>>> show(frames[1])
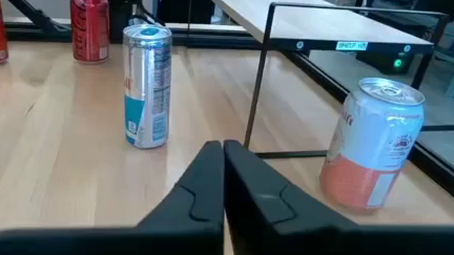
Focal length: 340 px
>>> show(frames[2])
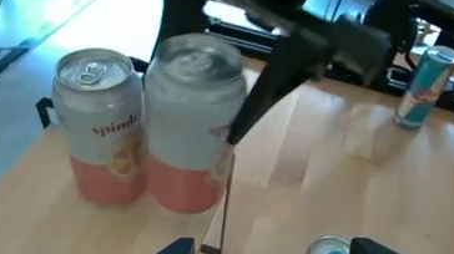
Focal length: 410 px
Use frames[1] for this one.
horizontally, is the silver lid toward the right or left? right
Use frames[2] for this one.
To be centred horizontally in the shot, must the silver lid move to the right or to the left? right
